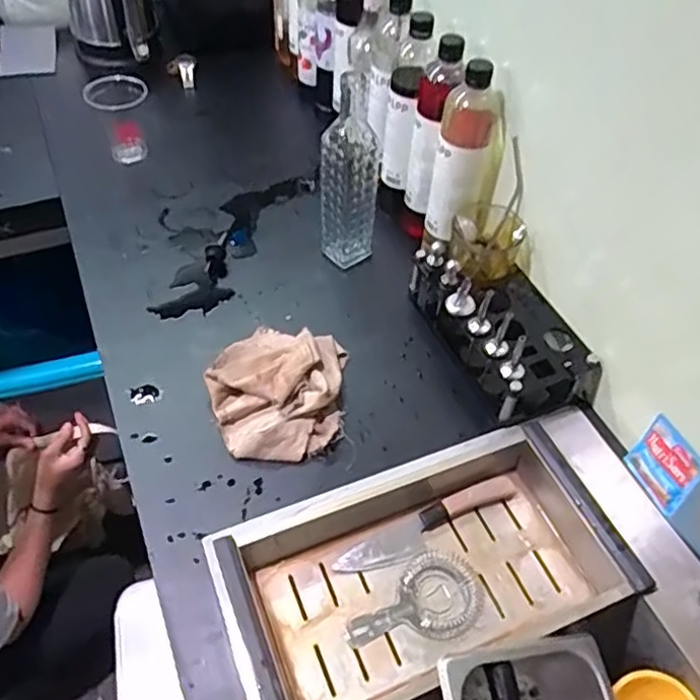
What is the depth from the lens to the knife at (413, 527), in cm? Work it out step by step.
Edge pixels: (334, 572), (515, 487)
Real span across the view ≈ 21.8 cm
Apparent span = √((515 − 334)² + (572 − 487)²) = 200 px
Focal length ≈ 650 px
Depth = focal length × real span ÷ apparent span = 650 × 21.8 ÷ 200 = 70.8 cm
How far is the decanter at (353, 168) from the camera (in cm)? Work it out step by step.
Edge pixels: (353, 67), (344, 270)
Real span across the view ≈ 26.2 cm
Apparent span = √((353 − 344)² + (270 − 67)²) = 203 px
Depth = focal length × real span ÷ apparent span = 650 × 26.2 ÷ 203 = 83.9 cm
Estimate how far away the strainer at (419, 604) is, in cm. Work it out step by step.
Edge pixels: (355, 648), (452, 554)
Real span across the view ≈ 13.5 cm
Apparent span = √((452 − 355)² + (648 − 554)²) = 135 px
Depth = focal length × real span ÷ apparent span = 650 × 13.5 ÷ 135 = 65.0 cm
